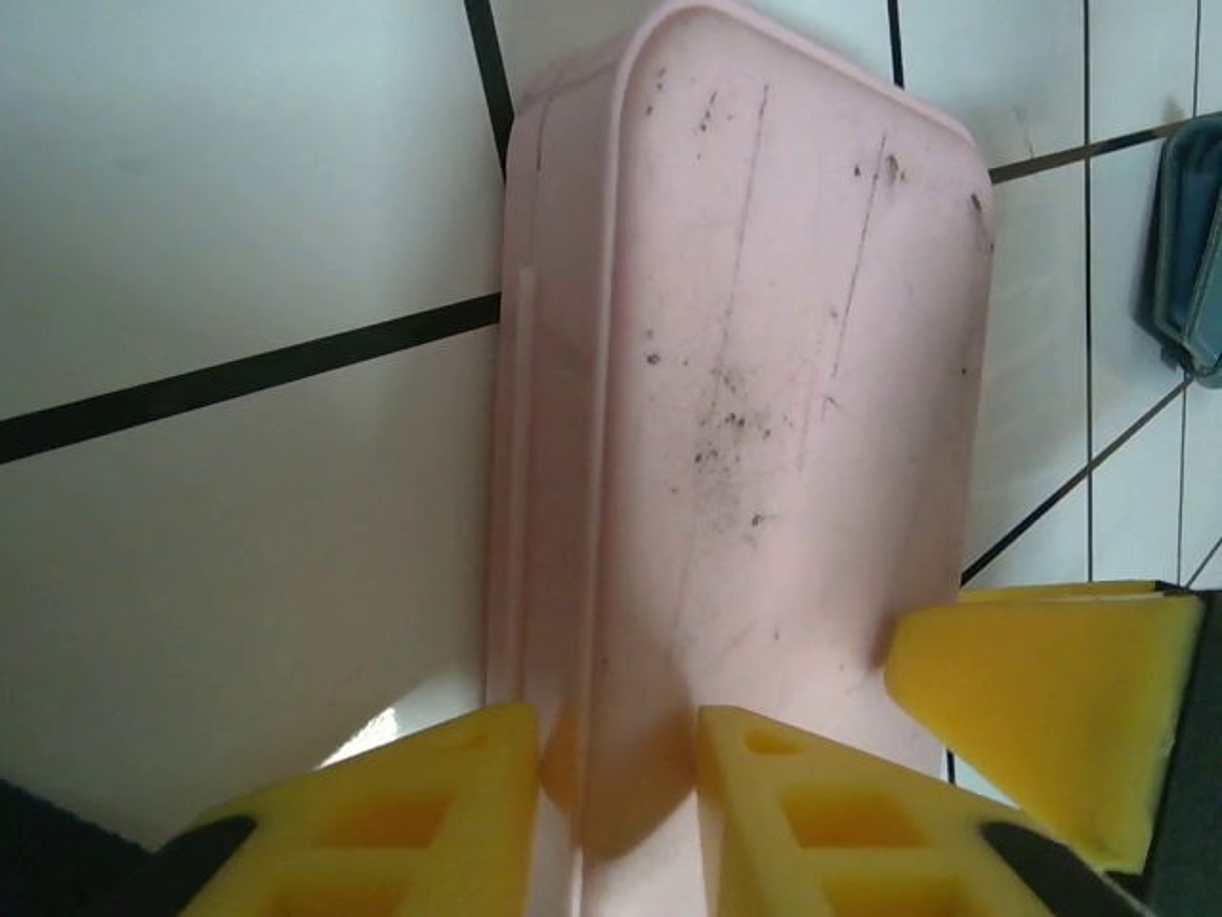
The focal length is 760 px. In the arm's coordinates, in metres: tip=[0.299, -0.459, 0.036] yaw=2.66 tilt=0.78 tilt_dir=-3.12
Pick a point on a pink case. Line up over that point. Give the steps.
Pink case: pixel (764, 365)
Spot straight below the gripper: (618, 738)
Offset right in the picture ≈ 0.017 m
Offset up in the picture ≈ 0.046 m
Picture right, in the arm's axes = (cos(yaw), sin(yaw)) = (cos(2.66), sin(2.66)) = (-0.886, 0.463)
Picture up, in the arm's axes = (-sin(yaw), cos(yaw)) = (-0.463, -0.886)
Move = offset right × picture right + offset up × picture up = 0.017 × (-0.886, 0.463) + 0.046 × (-0.463, -0.886) = (-0.036, -0.033) m
New position = tip + move = (0.299, -0.459) + (-0.036, -0.033) = (0.263, -0.492) m
Distance to move = √((-0.036)² + (-0.033)²) = 0.049 m
Lined up before the move (within 0.02 m)? 0.049 ≥ 0.02, so no
